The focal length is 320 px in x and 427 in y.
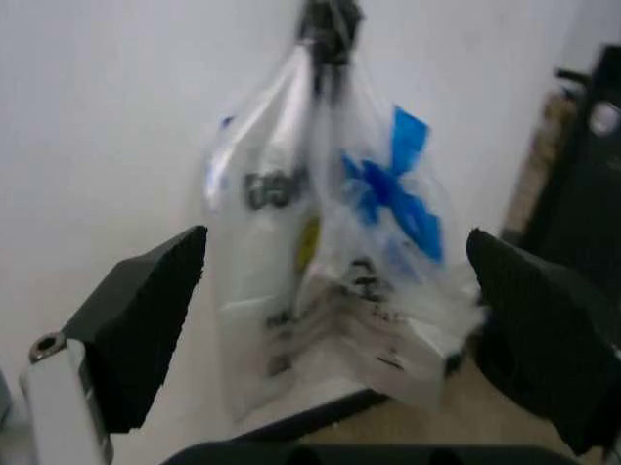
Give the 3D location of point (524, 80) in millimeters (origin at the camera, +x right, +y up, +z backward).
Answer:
(388, 206, -576)

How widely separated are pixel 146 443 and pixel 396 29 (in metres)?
0.59

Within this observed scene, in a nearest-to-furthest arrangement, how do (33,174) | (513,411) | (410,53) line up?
1. (33,174)
2. (410,53)
3. (513,411)

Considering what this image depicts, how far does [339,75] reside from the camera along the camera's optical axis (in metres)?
0.37

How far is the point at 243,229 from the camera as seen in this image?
0.38 metres

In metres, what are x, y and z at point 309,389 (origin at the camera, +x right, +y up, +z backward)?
(-0.001, -0.228, -0.616)

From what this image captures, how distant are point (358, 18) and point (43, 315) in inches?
17.53

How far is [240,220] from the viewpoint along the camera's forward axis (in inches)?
14.83

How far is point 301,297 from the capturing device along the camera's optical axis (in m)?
0.46

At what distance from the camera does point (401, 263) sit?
0.41 m

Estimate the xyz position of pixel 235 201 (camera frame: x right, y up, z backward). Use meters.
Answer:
(-0.087, 0.027, -0.370)

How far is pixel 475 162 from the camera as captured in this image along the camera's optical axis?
595 mm

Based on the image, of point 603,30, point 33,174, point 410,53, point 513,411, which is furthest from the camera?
point 513,411

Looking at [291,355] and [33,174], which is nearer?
[33,174]

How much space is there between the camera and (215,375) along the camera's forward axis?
50.2 cm

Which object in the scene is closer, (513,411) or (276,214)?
(276,214)

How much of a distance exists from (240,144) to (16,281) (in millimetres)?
266

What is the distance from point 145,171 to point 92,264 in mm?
105

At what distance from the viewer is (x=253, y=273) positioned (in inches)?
15.69

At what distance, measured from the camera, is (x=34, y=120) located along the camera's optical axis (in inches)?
11.86

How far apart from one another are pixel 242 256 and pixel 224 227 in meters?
0.04

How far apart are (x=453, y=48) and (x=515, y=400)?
27.50 inches

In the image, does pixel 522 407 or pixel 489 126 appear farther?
pixel 522 407
